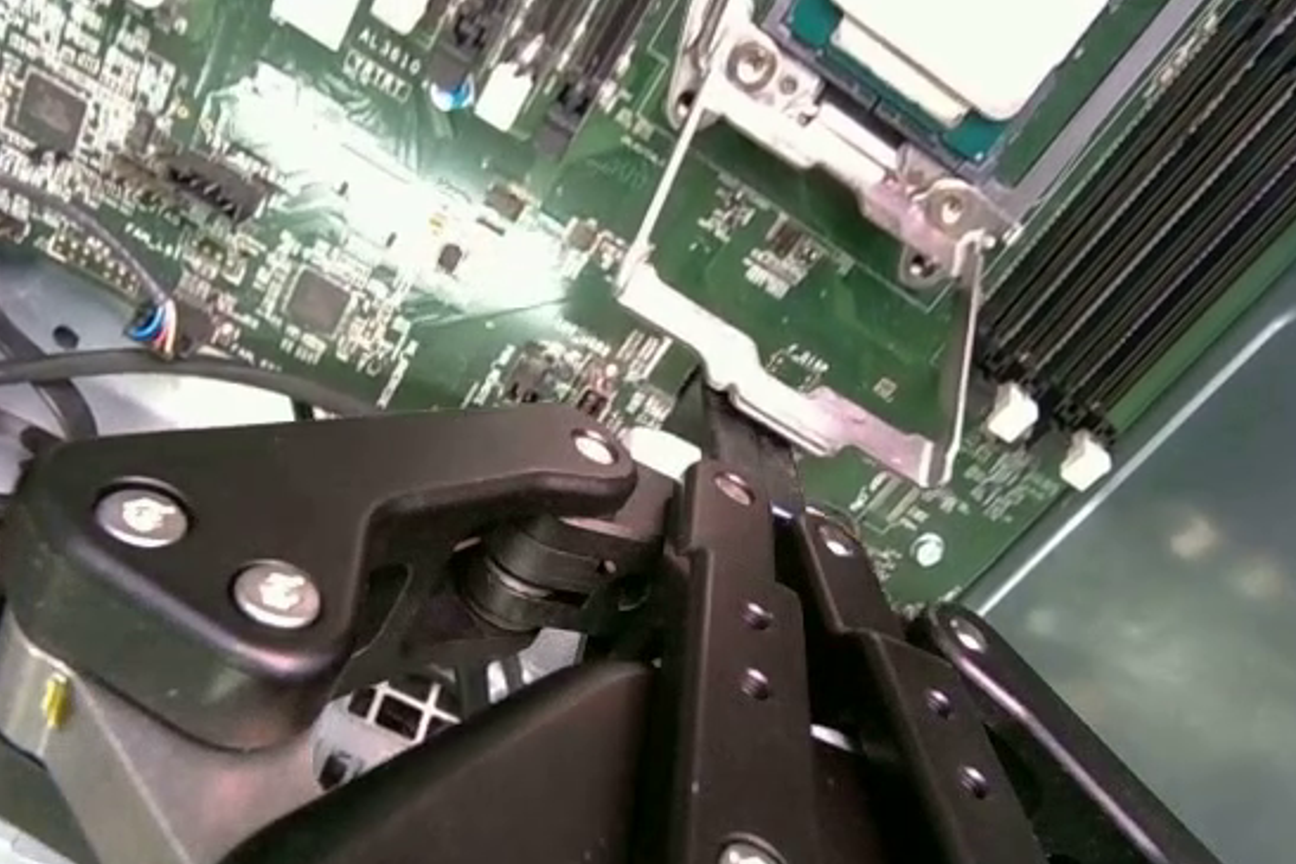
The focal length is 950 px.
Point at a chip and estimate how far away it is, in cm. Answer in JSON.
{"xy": [50, 112], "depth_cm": 17.8}
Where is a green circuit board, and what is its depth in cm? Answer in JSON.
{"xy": [425, 261], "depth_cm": 19.1}
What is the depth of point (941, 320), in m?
0.196
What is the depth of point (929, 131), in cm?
17.2
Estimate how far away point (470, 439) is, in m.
0.104
